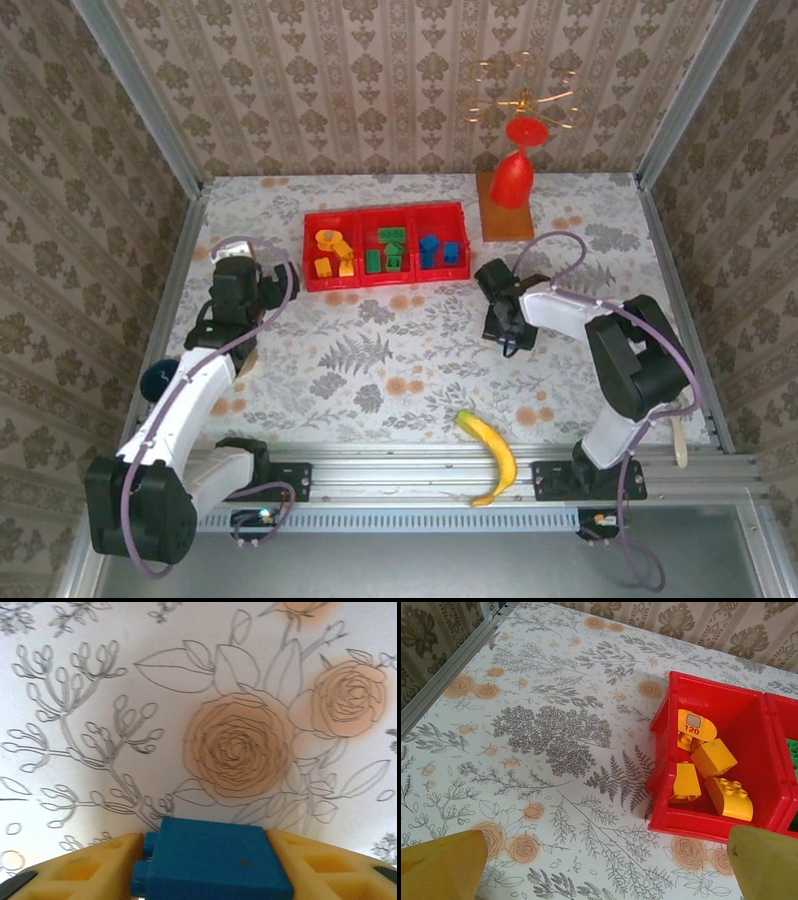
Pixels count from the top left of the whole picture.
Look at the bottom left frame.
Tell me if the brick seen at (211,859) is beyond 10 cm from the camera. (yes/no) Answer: No.
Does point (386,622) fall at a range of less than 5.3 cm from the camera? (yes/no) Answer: No.
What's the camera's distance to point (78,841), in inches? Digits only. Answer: 3.6
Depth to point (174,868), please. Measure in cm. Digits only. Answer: 6.5
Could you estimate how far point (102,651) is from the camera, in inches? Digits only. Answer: 3.1
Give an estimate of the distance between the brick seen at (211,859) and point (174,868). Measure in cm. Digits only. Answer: 1.1
